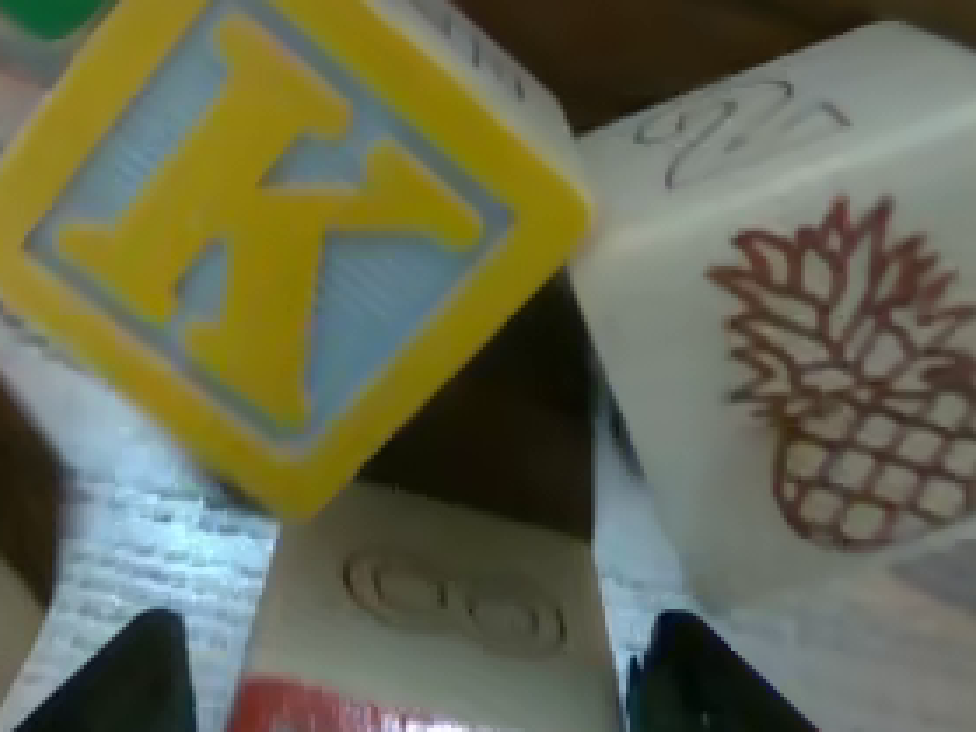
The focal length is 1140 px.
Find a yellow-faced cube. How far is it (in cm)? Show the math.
Location: (281, 204)
Edges: (88, 39), (478, 348)
Apparent size = √((478 - 88)² + (348 - 39)²) = 498 px
Actual size ≈ 3.0 cm
Distance from the camera = focal length × actual size / apparent size = 1140 × 3.0 / 498 = 6.9 cm
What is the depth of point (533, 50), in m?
0.095
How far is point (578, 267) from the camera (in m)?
0.071
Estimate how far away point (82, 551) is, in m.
0.115
